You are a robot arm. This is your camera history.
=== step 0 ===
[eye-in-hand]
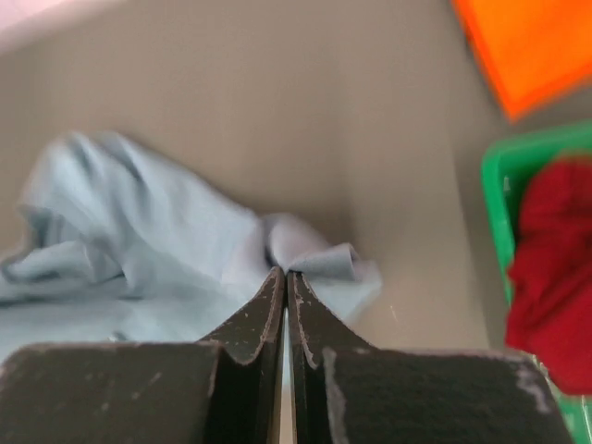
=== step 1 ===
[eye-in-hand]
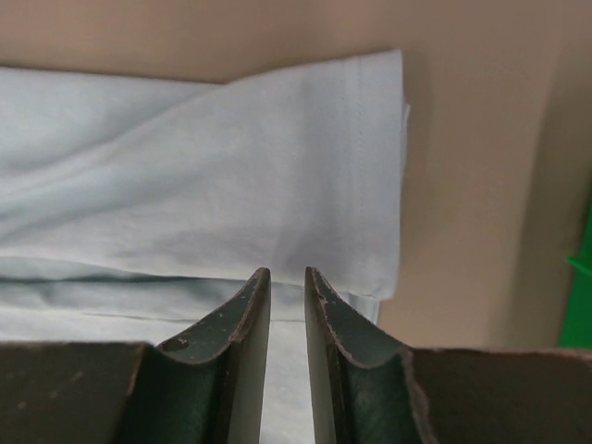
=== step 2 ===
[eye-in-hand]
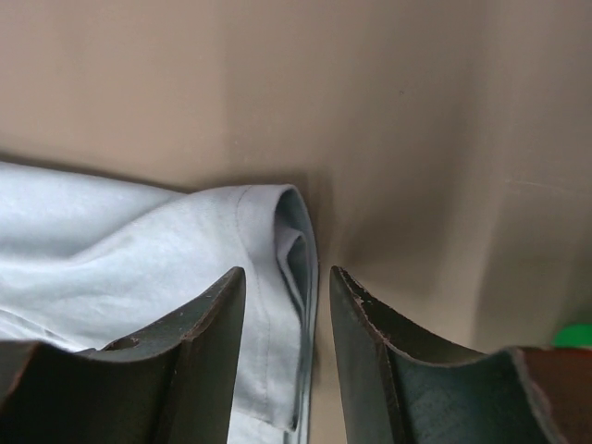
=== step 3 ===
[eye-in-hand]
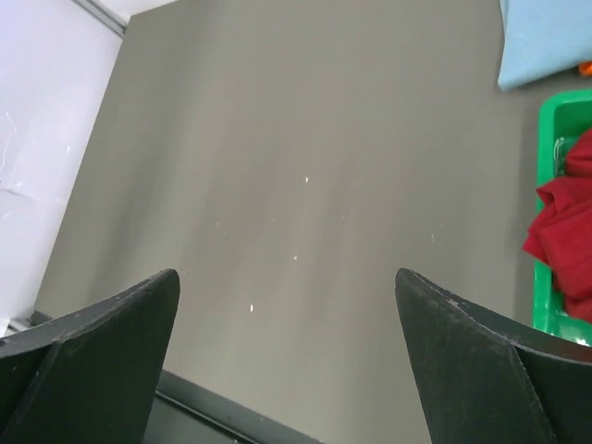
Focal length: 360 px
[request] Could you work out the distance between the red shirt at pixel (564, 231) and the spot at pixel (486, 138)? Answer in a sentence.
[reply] A string stretched from the red shirt at pixel (564, 231) to the spot at pixel (486, 138) would measure 17cm.
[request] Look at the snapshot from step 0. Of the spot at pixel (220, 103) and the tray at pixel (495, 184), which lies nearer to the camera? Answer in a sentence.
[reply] The nearer to the camera, of the spot at pixel (220, 103) and the tray at pixel (495, 184), is the tray at pixel (495, 184).
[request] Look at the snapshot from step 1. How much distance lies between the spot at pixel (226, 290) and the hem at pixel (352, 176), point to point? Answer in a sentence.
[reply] The straight-line distance between the spot at pixel (226, 290) and the hem at pixel (352, 176) is 9cm.
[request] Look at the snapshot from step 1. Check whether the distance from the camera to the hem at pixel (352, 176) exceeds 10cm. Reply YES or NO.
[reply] YES
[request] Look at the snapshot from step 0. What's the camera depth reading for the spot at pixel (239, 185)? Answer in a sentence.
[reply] From the lens, the spot at pixel (239, 185) is about 41cm away.
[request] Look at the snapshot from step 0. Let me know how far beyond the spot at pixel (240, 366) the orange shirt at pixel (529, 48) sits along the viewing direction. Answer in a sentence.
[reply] The orange shirt at pixel (529, 48) is more remote from the camera than the spot at pixel (240, 366) by 24cm.
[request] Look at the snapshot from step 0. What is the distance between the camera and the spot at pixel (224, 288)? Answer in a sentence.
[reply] The estimated depth of the spot at pixel (224, 288) from the camera is 37cm.
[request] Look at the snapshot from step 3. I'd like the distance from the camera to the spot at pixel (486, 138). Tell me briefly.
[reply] The depth of the spot at pixel (486, 138) is 39cm.
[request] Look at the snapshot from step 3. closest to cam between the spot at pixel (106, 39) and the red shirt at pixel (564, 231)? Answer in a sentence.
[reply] Between the spot at pixel (106, 39) and the red shirt at pixel (564, 231), the lens is nearest to the red shirt at pixel (564, 231).
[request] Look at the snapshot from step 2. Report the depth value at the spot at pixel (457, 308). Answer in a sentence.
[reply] The spot at pixel (457, 308) appears at a camera distance of 14cm.
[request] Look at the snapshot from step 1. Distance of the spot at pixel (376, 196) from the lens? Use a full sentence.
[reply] The distance from the camera to the spot at pixel (376, 196) comes out to 17cm.
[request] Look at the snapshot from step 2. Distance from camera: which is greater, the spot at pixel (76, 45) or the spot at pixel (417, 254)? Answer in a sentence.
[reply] For the spot at pixel (76, 45) versus the spot at pixel (417, 254), the deeper object is the spot at pixel (76, 45).
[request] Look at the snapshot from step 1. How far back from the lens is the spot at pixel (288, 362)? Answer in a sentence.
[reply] Relative to the camera, the spot at pixel (288, 362) sits at a depth of 21cm.
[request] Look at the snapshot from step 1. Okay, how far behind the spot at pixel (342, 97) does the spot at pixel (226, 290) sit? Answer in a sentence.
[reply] The distance from the camera to the spot at pixel (226, 290) exceeds that to the spot at pixel (342, 97) by 3cm.
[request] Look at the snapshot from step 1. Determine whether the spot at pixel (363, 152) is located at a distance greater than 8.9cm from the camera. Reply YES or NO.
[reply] YES
